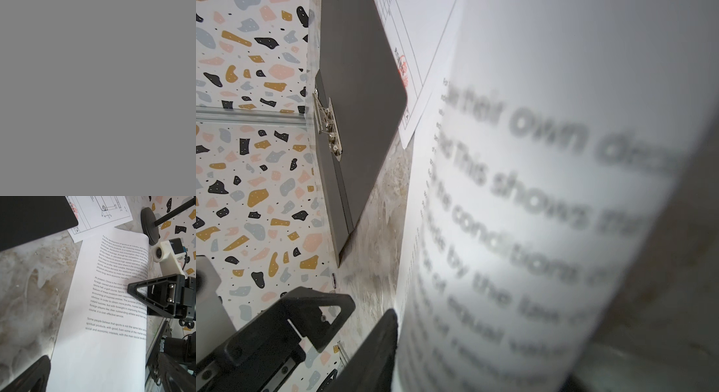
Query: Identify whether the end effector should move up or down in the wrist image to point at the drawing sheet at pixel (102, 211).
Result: up
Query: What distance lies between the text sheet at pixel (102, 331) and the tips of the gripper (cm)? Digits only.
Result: 6.7
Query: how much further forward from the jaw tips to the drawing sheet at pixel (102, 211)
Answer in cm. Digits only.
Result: 20.4
